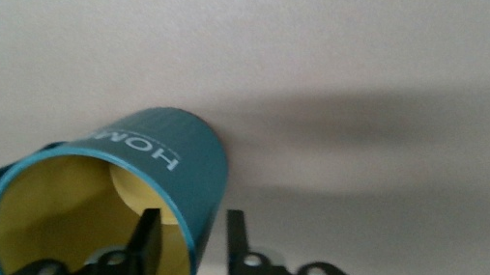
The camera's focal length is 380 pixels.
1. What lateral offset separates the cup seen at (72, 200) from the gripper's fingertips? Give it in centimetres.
6.7 centimetres to the left
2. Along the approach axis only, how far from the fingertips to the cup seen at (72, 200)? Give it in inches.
roughly 1.4 inches
